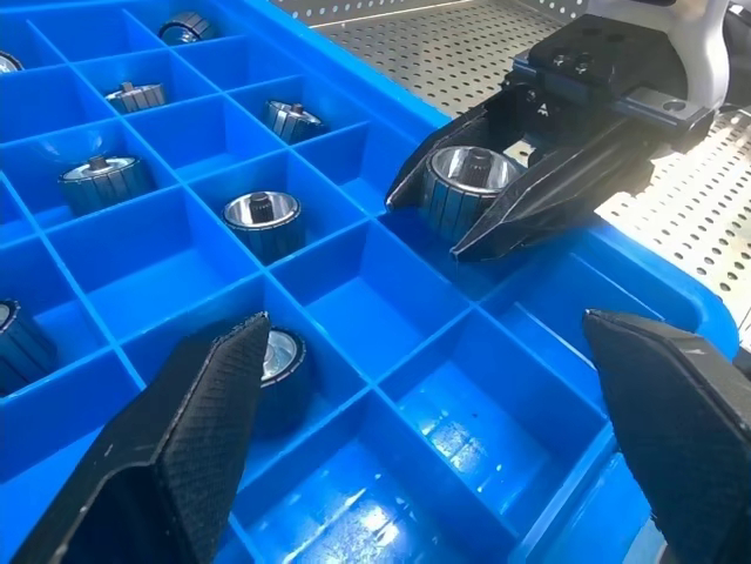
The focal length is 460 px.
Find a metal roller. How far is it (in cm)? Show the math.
Location: (108, 181)
Edge pixels: (63, 194), (145, 167)
Size in the image = sqrt((145 - 63)^2 + (194 - 167)^2) = 86 px
Real size ≈ 3.6 cm
Distance = focal length * real size / size in the image = 460 * 3.6 / 86 = 19.3 cm
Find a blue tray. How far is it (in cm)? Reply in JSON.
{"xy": [454, 441], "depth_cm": 16.8}
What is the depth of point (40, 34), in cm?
24.1
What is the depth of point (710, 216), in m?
0.343
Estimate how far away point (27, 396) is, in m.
0.126
